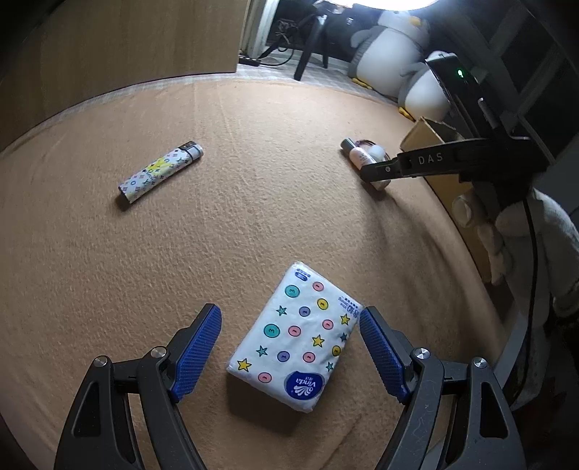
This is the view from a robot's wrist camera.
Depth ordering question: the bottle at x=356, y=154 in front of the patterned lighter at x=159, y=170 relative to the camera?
No

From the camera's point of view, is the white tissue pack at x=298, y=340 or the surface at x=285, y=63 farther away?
The surface at x=285, y=63

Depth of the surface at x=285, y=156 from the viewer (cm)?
About 23.3 cm

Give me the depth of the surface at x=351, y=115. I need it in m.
About 0.331 m

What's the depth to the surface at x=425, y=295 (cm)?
About 19.6 cm

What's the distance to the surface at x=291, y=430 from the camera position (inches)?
About 4.6 in

